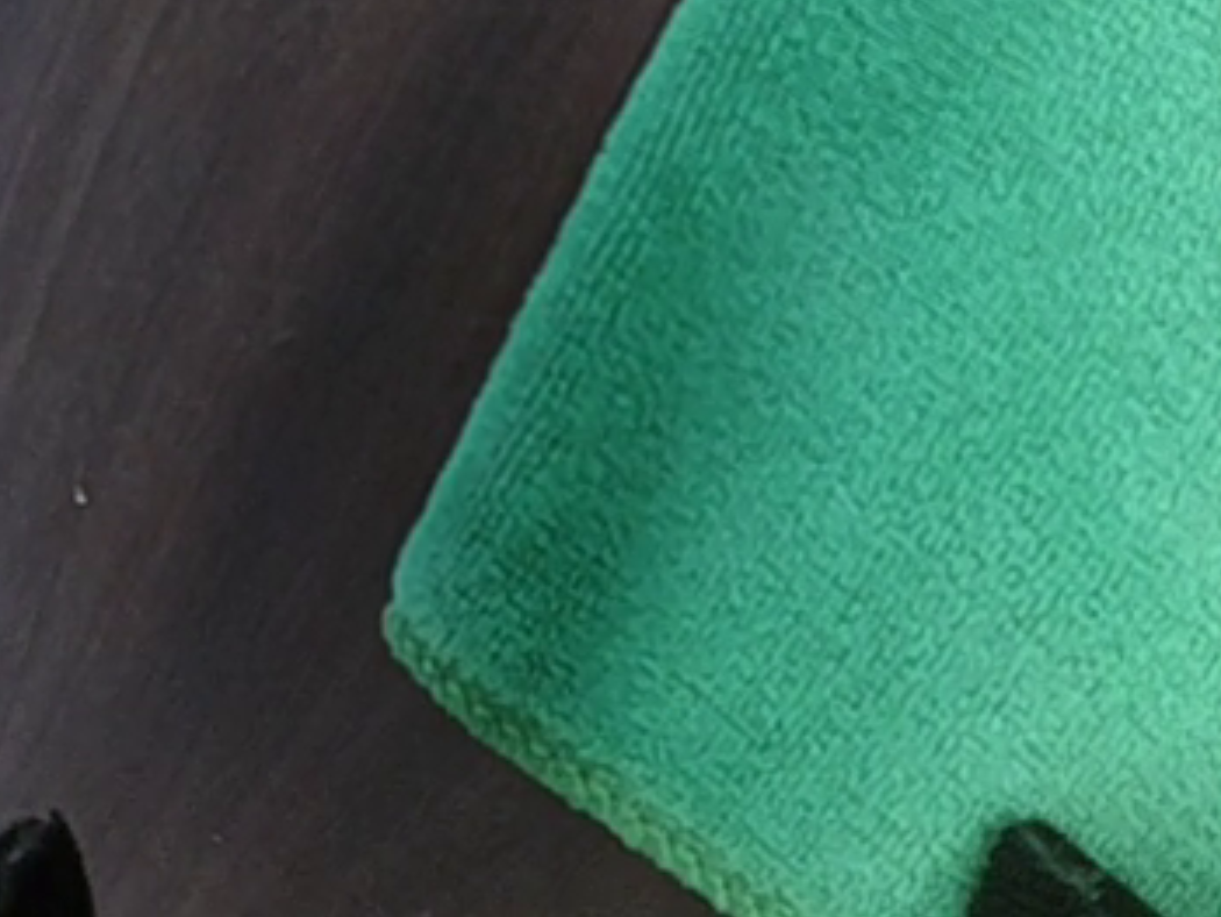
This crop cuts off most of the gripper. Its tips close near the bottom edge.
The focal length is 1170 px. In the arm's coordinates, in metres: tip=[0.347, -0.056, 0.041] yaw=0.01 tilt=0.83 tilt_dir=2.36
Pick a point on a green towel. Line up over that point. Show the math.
Green towel: at (1044, 399)
Going straight down, the gripper lands at: (679, 831)
Error right in the image ≈ 0.036 m
Error up in the image ≈ 0.044 m
Image right, in the arm's axes = (cos(yaw), sin(yaw)) = (cos(0.01), sin(0.01)) = (1.000, 0.010)
Image up, in the arm's axes = (-sin(yaw), cos(yaw)) = (-0.010, 1.000)
Move = error right · image right + error up · image up = 0.036 · (1.000, 0.010) + 0.044 · (-0.010, 1.000) = (0.036, 0.044) m
Goal = tip + move = (0.347, -0.056) + (0.036, 0.044) = (0.383, -0.012) m
Distance to move = √(0.036² + 0.044²) = 0.057 m
Lined up before the move (within 0.02 m)? 0.057 ≥ 0.02, so no
